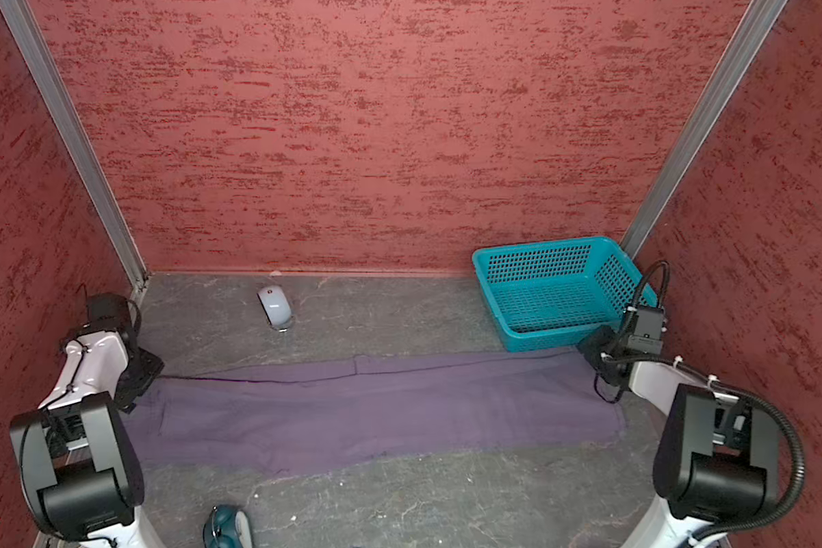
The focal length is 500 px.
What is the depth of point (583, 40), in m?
0.844
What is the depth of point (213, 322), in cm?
114.4
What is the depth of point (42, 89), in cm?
88.7
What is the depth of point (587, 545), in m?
0.840
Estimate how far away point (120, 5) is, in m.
0.805
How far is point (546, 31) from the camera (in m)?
0.830
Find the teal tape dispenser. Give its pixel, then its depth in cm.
(229, 542), 76.4 cm
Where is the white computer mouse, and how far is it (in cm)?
(272, 298), 107.6 cm
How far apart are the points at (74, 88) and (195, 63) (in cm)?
24.1
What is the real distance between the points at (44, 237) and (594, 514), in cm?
110.2
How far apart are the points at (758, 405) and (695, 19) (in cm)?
68.6
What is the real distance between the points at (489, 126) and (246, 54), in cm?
46.8
